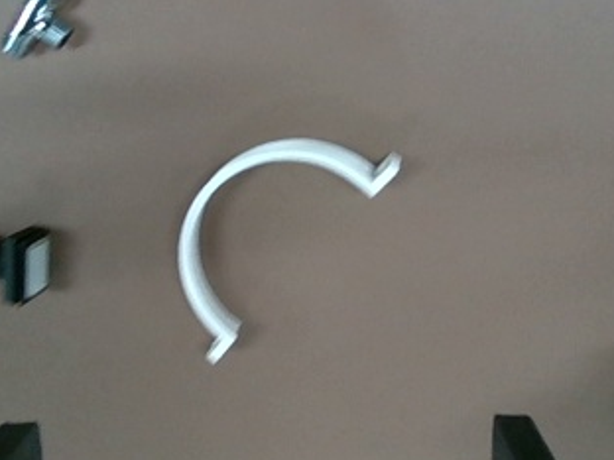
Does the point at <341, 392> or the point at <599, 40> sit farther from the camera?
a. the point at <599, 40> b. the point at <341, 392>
b. the point at <341, 392>
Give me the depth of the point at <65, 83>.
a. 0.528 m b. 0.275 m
a. 0.528 m
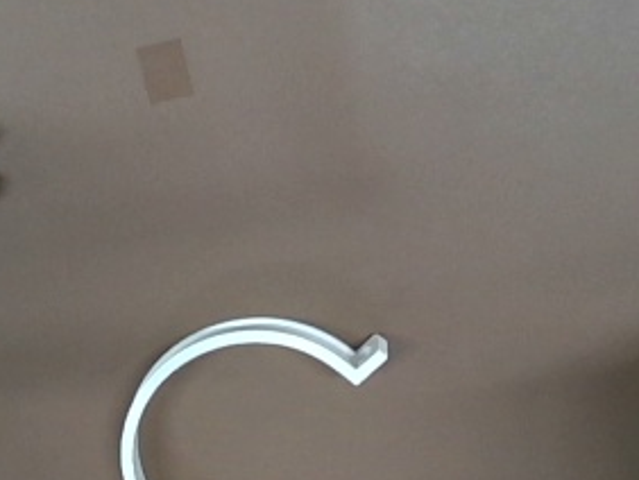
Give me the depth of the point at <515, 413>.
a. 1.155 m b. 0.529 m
b. 0.529 m
